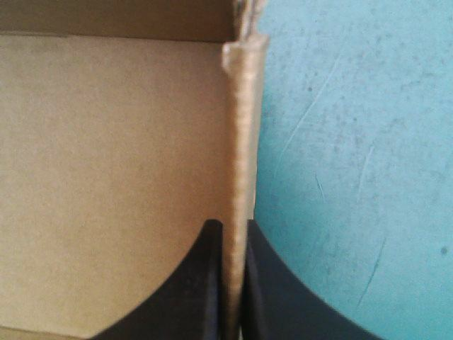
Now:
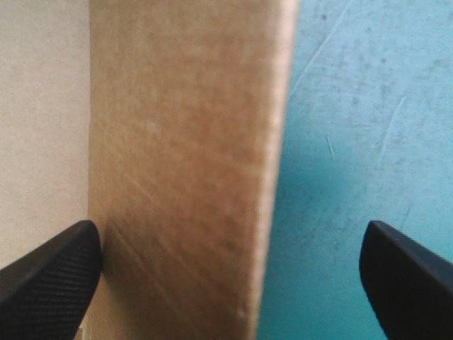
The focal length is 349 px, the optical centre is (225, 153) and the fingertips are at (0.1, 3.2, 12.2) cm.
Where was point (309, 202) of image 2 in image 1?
[304, 231]
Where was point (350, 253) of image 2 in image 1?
[339, 276]
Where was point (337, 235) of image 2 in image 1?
[329, 260]
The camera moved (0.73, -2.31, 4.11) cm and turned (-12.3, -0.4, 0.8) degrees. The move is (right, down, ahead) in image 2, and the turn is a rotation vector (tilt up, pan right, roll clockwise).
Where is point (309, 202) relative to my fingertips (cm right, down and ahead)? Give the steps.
Match in image 1: (304, 231)
Lens distortion: small
With the camera's turn undone = (304, 231) rotated by (12.3, 0.4, -0.8) degrees = (305, 154)
Parallax in y = 154 - 202 = -48 px
Pixels from centre = 154 - 153 = 1 px
Depth = (focal length * move down - pixels from centre * move ahead) / parallax = (349 * (-2.31) - 1 * 4.11) / (-48) = (-806.19 - 4.11) / (-48) = -810.3 / (-48) = 16.9 cm
Right of the camera = (x - centre x) * depth / focal length = (309 - 225) * 16.9 / 349 = 4.1 cm
Down from the camera = (y - centre y) * depth / focal length = (202 - 153) * 16.9 / 349 = 2.4 cm
Offset = (right, down, depth) - fingertips = (4.1, 2.4, 16.9) - (0.1, 3.2, 12.2) = (4.0, -0.8, 4.7) cm
If I closed now, would that point be between the fingertips? no
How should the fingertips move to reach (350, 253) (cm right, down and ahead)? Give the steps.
Match in image 1: (339, 276)
Lens distortion: small
With the camera's turn undone = (339, 276) rotated by (12.3, 0.4, -0.8) degrees = (337, 195)
Parallax in y = 195 - 253 = -58 px
Pixels from centre = 195 - 153 = 42 px
Depth = (focal length * move down - pixels from centre * move ahead) / parallax = (349 * (-2.31) - 42 * 4.11) / (-58) = (-806.19 - 172.62) / (-58) = -978.81 / (-58) = 16.9 cm
Right of the camera = (x - centre x) * depth / focal length = (350 - 225) * 16.9 / 349 = 6.1 cm
Down from the camera = (y - centre y) * depth / focal length = (253 - 153) * 16.9 / 349 = 4.8 cm
Offset = (right, down, depth) - fingertips = (6.1, 4.8, 16.9) - (0.1, 3.2, 12.2) = (6.0, 1.6, 4.7) cm
If I closed now, would that point be between the fingertips? no
